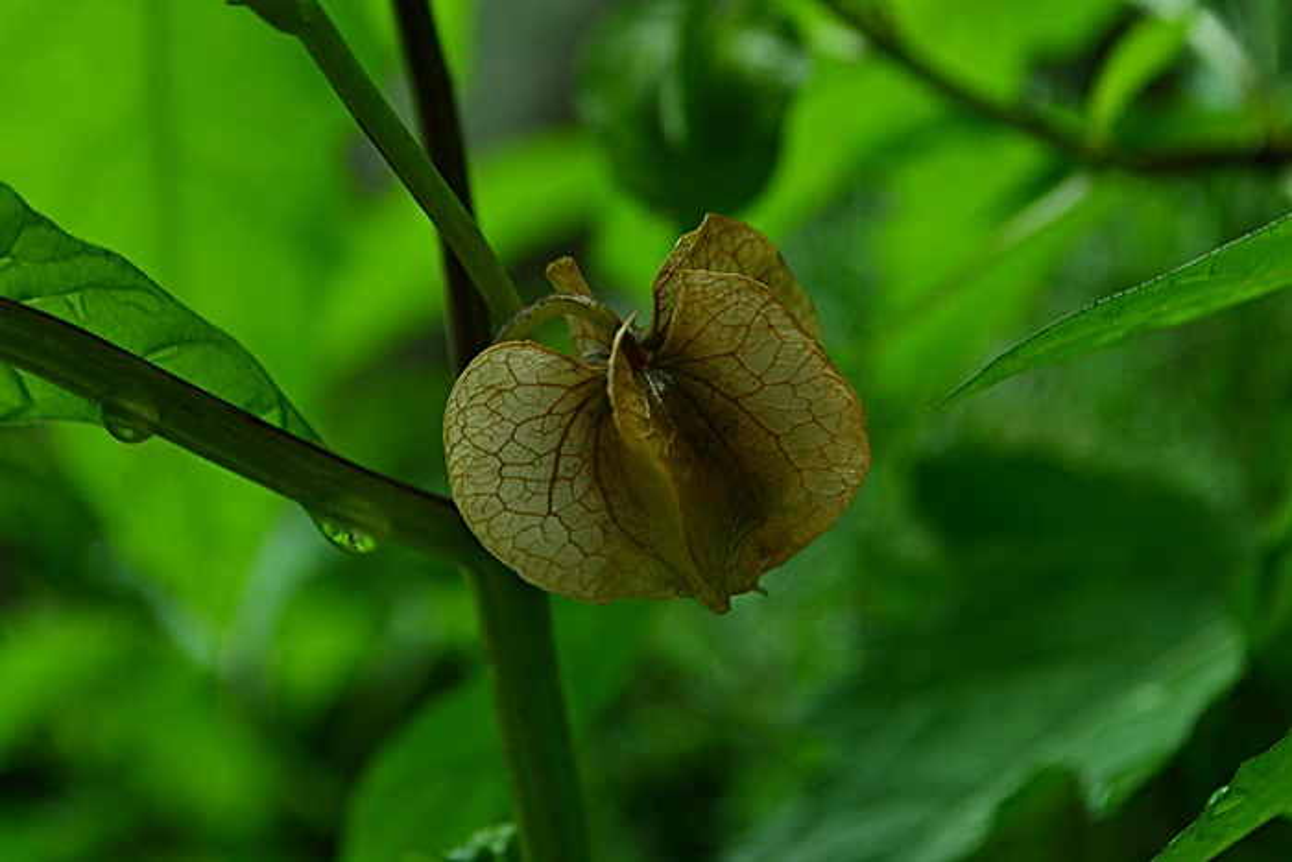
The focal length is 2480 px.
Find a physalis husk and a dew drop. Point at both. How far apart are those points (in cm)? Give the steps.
Physalis husk: pixel (663, 434), depth ≈ 16.8 cm
Dew drop: pixel (351, 525), depth ≈ 17.2 cm
Offset across the image ≈ 2.3 cm
Depth offset = 17.2 - 16.8 = 0.4 cm
Distance = sqrt(offset across the image^2 + depth offset^2) = sqrt(2.3^2 + 0.4^2) = 2.3 cm
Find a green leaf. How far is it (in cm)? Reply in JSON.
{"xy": [1136, 67], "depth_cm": 31.1}
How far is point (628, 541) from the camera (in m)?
0.170
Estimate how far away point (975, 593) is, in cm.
29.7
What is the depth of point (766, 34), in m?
0.245
